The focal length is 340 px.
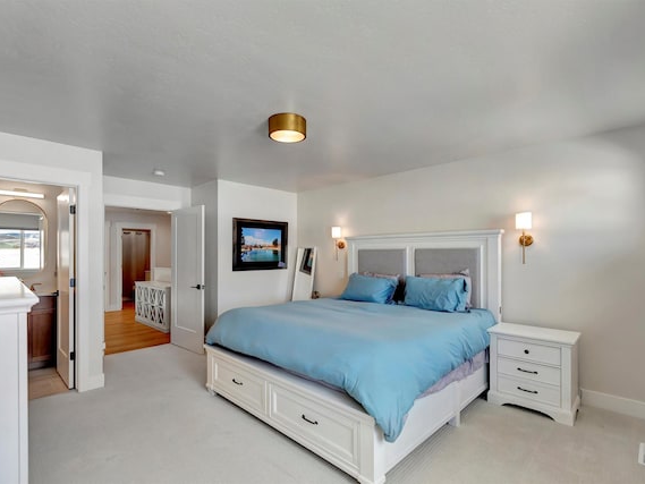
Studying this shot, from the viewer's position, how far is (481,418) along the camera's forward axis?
2789 millimetres

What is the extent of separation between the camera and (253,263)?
5185mm

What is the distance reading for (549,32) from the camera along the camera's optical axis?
1.64 metres

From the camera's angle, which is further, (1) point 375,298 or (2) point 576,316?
(1) point 375,298

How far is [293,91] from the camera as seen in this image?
2227 mm

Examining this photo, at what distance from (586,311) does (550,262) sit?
1.66ft

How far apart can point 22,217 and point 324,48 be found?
188 inches

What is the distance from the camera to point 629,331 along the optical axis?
287 cm

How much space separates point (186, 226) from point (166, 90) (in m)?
2.96

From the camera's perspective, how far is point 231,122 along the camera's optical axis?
2.76m

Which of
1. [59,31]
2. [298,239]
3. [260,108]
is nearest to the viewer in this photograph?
[59,31]

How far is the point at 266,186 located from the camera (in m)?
5.28

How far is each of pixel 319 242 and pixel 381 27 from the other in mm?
4000

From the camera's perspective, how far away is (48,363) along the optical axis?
13.7 ft

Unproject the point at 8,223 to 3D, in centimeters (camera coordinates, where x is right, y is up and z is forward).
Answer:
(-396, 23, 433)

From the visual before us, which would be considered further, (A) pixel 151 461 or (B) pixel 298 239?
(B) pixel 298 239

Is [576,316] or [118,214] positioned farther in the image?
[118,214]

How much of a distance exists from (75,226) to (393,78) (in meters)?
3.27

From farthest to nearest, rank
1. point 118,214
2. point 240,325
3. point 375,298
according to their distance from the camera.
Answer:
point 118,214
point 375,298
point 240,325

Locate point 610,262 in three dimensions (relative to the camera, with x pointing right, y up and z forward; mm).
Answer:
(2471, -176, 2942)

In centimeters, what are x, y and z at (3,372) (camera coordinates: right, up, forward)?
(-126, -52, 136)

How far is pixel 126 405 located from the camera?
3.05 metres

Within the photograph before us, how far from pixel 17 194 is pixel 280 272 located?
356cm
